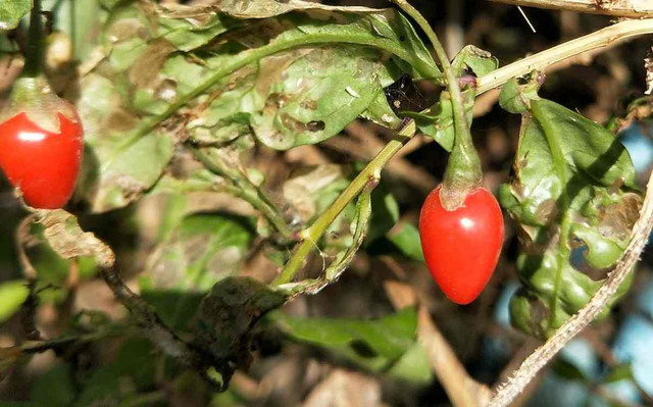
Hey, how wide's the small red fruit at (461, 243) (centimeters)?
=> 1.0 cm
